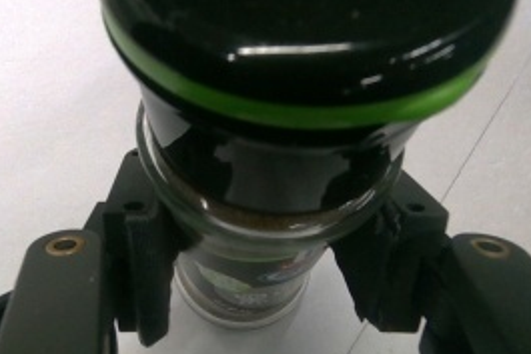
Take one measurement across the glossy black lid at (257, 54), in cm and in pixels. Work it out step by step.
Real size: about 3.1 cm
Edge pixels: (121, 54), (487, 54)
Apparent size = 487 - 121 = 366 px
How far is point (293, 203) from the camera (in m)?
0.05
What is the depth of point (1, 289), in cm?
13.6
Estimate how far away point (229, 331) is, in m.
0.13
